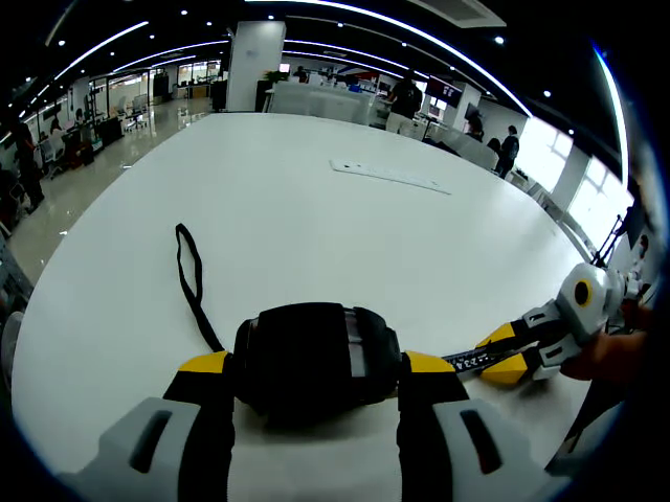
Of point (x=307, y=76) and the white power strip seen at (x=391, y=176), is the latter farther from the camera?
nope

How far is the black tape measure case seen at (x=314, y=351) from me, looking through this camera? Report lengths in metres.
It's roughly 0.072 metres from the lens.

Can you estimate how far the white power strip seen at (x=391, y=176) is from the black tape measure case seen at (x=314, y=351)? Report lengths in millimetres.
roughly 430 millimetres

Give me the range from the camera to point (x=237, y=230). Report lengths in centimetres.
I'd estimate 22.6 centimetres.

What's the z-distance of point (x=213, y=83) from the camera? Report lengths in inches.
Close to 131.5 inches.

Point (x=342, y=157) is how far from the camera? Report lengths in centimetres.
That's 45.3 centimetres.

